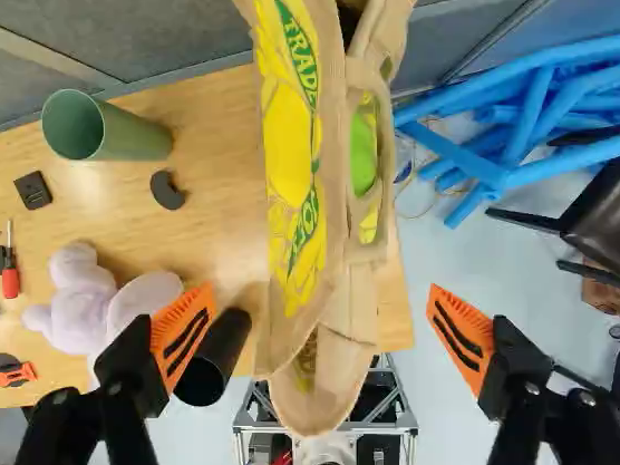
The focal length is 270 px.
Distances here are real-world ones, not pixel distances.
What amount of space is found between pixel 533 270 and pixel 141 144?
5.033 feet

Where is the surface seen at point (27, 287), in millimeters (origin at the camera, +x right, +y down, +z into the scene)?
(-615, 119, 591)

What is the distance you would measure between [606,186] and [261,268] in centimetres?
99.2

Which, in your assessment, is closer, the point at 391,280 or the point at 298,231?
the point at 298,231

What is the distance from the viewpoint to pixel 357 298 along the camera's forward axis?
0.818 ft

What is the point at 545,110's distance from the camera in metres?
0.86

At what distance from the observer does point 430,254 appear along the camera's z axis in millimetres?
1213

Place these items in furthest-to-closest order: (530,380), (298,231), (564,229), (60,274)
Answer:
(564,229) > (60,274) > (298,231) > (530,380)

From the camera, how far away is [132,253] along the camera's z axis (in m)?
0.56

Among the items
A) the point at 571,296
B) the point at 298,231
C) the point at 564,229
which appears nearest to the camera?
the point at 298,231

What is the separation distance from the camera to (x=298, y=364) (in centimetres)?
31.1

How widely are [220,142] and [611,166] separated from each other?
1079 millimetres

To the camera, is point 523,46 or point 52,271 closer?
point 52,271

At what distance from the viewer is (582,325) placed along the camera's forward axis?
47.78 inches

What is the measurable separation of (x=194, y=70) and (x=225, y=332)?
0.50 metres

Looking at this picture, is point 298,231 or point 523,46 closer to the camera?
point 298,231

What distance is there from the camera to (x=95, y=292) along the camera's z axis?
489 mm

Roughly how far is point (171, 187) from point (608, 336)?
1936 mm

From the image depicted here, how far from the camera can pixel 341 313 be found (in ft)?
0.85

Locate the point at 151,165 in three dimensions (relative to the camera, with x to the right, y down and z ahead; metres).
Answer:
(-0.302, -0.127, 0.519)

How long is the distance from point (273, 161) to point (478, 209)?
1.09 meters

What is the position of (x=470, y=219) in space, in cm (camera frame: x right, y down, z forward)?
(71.5, -5.9, 117.0)

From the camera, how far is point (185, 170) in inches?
20.31
